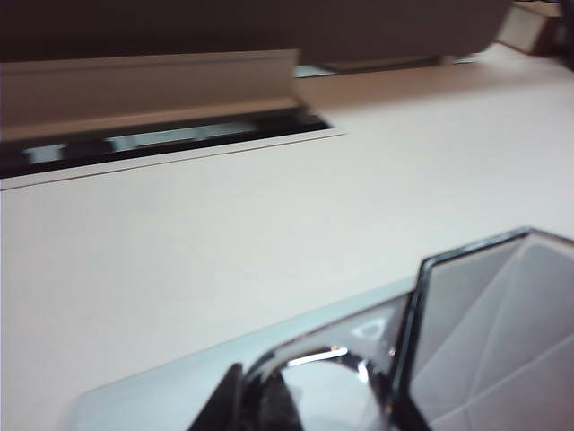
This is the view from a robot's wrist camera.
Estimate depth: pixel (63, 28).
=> 0.380 meters
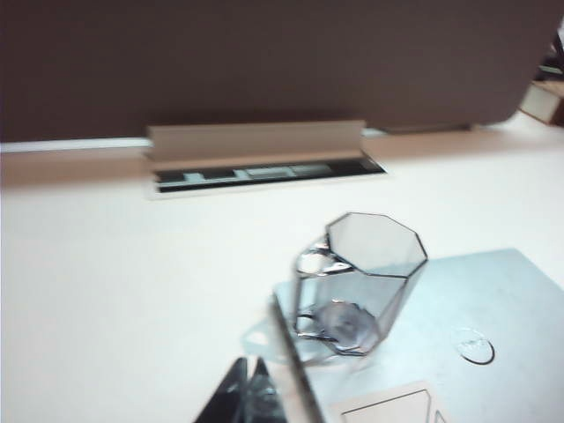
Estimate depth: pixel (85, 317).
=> 0.369 meters
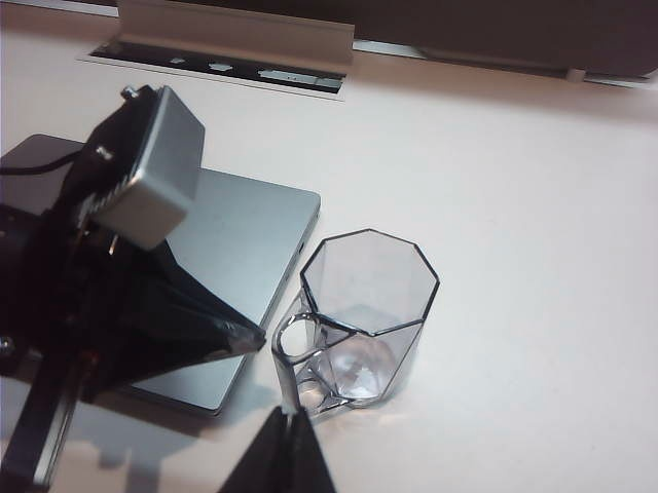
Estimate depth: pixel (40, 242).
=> 0.186 meters
